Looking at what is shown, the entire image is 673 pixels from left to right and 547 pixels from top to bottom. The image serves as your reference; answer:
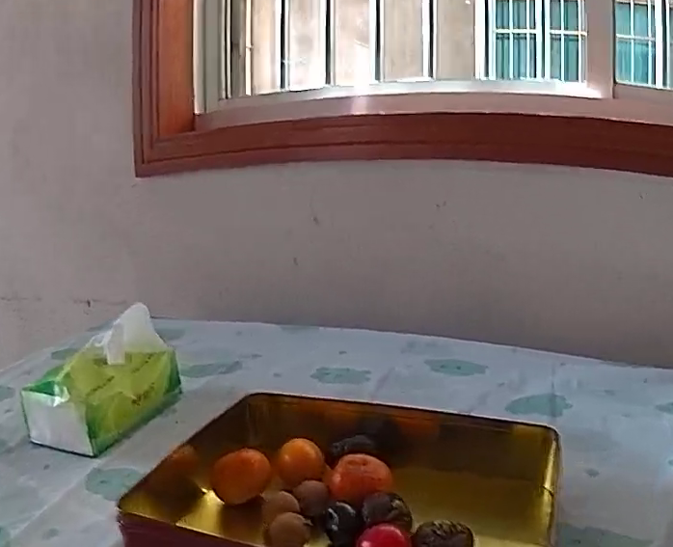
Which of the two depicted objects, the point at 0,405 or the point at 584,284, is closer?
the point at 0,405

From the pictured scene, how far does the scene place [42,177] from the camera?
3.915 ft

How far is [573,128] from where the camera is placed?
2.297ft

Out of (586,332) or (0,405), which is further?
(586,332)

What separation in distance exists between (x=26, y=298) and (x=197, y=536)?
4.053 ft

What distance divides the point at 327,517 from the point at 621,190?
0.574 m

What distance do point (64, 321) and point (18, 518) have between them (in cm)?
95.7

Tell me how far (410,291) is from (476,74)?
16.35 inches

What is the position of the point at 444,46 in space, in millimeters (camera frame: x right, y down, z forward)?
(177, -409, 989)

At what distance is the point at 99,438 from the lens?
0.459m

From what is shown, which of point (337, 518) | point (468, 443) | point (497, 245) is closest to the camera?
point (337, 518)

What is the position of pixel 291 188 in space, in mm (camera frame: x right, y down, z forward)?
(-70, -133, 913)

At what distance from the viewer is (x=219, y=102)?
1.105 m

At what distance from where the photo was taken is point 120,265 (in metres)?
1.118

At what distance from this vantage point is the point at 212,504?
0.381m

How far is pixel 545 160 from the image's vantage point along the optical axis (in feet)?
2.374

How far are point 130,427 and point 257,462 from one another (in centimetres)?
17.6

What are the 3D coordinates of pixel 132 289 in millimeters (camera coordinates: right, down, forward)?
(-396, 18, 1115)

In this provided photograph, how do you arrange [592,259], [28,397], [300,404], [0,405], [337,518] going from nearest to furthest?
1. [337,518]
2. [300,404]
3. [28,397]
4. [0,405]
5. [592,259]

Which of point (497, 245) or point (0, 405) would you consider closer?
point (0, 405)

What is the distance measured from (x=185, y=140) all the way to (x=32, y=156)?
1.573ft

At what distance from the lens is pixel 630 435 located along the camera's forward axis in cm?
45.2

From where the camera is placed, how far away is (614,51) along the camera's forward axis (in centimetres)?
75.0
